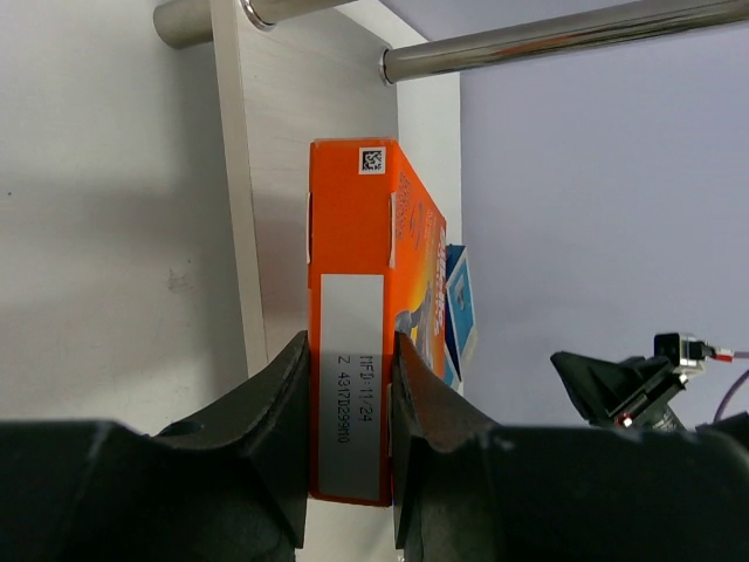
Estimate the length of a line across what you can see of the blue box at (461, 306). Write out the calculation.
Actual span ≈ 21.1 cm
Edges: (461, 246), (461, 379)
Apparent span = 379 - 246 = 133 px
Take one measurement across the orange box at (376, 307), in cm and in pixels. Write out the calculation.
Actual span ≈ 9.6 cm
Edges: (376, 139), (376, 505)
Apparent span = 505 - 139 = 366 px
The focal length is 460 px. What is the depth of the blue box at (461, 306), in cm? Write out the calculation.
Distance = focal length · actual span / apparent span = 460 · 21.1 / 133 = 73.0 cm
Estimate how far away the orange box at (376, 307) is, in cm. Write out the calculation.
Distance = focal length · actual span / apparent span = 460 · 9.6 / 366 = 12.1 cm
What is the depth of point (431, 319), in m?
0.23
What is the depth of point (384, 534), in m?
0.41
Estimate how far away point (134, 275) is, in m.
0.25
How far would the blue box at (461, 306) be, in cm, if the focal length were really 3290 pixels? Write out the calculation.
Distance = focal length · actual span / apparent span = 3290 · 21.1 / 133 = 521.9 cm
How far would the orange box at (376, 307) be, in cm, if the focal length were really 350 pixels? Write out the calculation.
Distance = focal length · actual span / apparent span = 350 · 9.6 / 366 = 9.2 cm
